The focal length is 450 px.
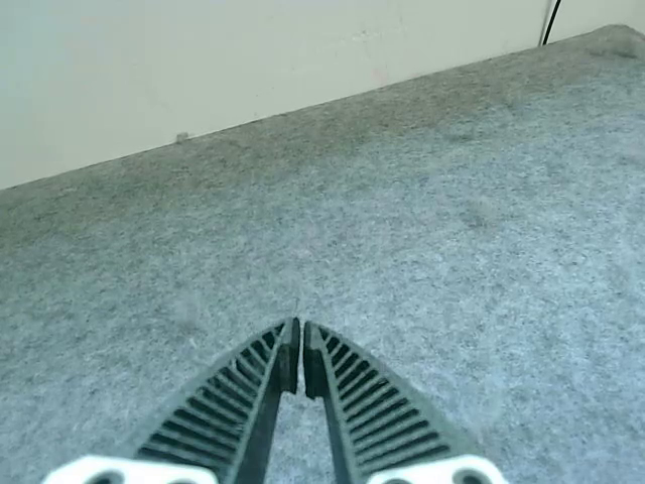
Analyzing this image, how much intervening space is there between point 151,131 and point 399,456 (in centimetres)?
39.7

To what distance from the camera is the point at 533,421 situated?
7.52 inches

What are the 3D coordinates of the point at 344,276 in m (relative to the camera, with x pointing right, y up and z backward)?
(0.006, -0.020, -0.267)

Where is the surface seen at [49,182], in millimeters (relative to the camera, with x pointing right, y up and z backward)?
(-247, 52, -396)

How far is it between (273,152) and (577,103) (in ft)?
0.850

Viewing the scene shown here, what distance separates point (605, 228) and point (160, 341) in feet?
0.865

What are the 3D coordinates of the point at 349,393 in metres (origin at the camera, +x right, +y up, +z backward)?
(0.003, -0.034, -0.101)

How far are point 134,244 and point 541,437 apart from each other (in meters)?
0.270

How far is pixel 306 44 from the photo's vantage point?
40.7cm

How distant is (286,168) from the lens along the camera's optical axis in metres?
0.363

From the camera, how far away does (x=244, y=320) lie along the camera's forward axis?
253 mm

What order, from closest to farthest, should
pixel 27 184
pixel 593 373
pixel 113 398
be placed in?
pixel 593 373 → pixel 113 398 → pixel 27 184

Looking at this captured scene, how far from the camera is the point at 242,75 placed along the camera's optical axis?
1.327ft

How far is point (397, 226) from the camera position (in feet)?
0.969

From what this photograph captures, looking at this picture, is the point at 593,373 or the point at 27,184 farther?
the point at 27,184

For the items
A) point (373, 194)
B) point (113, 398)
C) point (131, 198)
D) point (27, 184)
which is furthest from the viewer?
point (27, 184)

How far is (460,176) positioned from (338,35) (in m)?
0.184

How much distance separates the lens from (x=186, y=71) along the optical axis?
1.271ft

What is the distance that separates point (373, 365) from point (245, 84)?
360mm

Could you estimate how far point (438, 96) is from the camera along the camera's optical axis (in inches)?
16.68

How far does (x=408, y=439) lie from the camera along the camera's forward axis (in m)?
0.085

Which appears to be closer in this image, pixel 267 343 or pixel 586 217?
pixel 267 343
